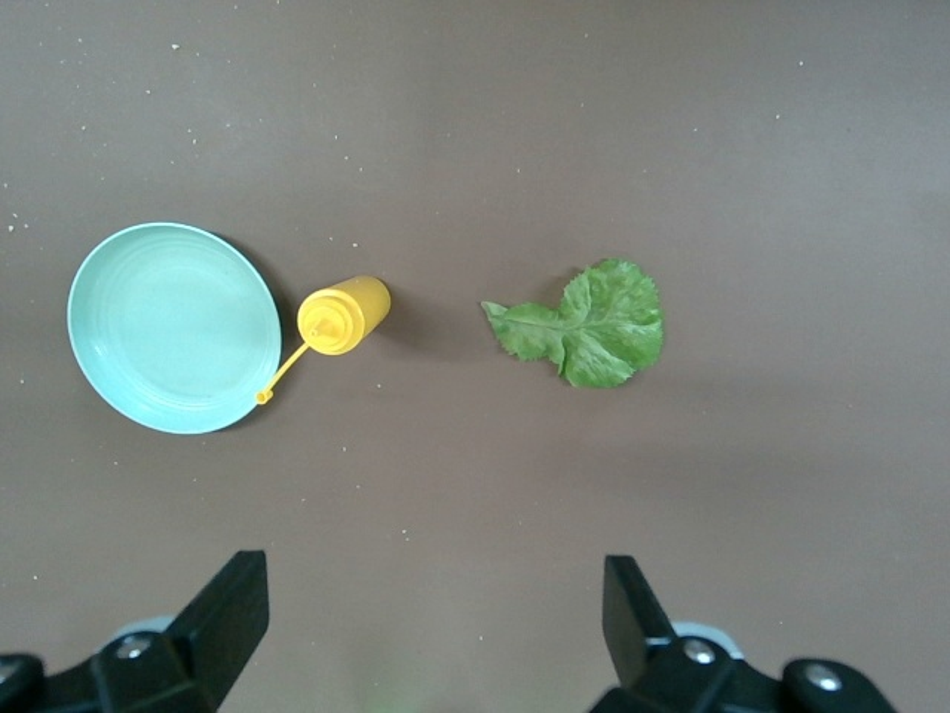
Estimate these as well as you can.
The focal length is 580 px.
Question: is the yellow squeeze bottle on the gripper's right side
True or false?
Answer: false

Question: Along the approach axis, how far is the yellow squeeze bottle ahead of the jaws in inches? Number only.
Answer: 9.5

